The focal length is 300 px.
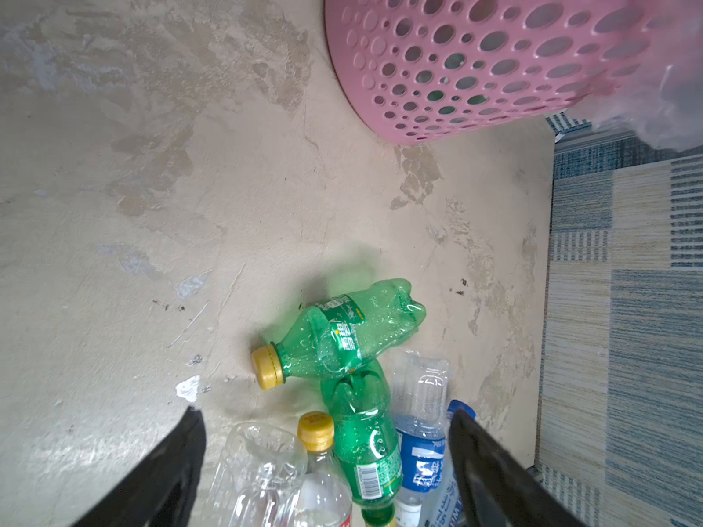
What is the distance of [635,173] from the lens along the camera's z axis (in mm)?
683

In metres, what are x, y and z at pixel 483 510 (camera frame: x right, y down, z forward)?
(0.035, 0.062, 0.083)

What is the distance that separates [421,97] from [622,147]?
0.712 meters

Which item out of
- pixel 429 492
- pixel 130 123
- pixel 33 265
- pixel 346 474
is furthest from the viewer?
pixel 429 492

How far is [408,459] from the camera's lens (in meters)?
0.300

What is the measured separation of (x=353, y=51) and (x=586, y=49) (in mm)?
171

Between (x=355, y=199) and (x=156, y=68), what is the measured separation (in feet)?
0.644

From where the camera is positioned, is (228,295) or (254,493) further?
(228,295)

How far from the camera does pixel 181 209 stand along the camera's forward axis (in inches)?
7.98

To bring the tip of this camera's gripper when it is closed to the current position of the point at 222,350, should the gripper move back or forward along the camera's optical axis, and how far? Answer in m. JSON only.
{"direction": "forward", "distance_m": 0.130}

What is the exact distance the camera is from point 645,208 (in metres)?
0.661

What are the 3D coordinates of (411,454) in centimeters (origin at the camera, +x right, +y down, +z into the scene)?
(5.7, 17.5, 30.1)

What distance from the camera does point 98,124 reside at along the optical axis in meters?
0.170

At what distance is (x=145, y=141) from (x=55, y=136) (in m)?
0.046

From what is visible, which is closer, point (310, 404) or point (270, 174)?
point (270, 174)

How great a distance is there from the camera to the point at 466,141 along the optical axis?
0.470 meters

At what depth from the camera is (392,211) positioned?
1.167ft

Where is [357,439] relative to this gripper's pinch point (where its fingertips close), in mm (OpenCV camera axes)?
(13, 91, 159)

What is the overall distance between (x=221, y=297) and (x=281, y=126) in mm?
147

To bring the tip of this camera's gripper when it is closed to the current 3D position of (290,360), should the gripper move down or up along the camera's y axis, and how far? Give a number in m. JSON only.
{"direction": "down", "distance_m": 0.023}

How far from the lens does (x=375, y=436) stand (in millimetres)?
256

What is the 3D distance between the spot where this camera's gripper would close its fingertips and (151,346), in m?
0.161

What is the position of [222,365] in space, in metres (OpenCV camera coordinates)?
(-0.102, 0.075, 0.225)

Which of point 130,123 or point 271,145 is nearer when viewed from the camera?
point 130,123

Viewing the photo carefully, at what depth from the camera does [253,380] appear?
9.53 inches

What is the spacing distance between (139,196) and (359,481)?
0.273 m

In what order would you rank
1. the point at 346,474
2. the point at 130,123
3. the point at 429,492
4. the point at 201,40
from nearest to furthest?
the point at 130,123 < the point at 201,40 < the point at 346,474 < the point at 429,492
